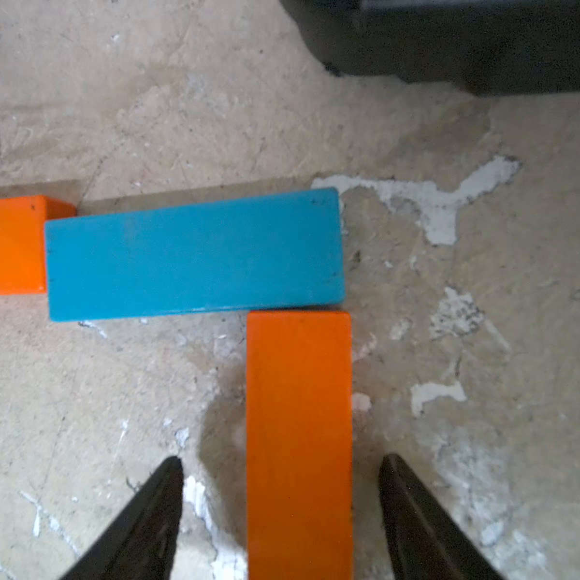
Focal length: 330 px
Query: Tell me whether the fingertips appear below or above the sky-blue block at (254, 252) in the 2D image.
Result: below
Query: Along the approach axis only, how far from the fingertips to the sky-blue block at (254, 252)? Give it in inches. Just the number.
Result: 0.9
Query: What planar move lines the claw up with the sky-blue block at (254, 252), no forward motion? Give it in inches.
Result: left: 0.3, up: 2.2
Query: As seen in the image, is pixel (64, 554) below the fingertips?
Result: yes
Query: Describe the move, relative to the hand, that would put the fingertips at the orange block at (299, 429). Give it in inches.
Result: right: 0.2, up: 0.7, forward: 0.0
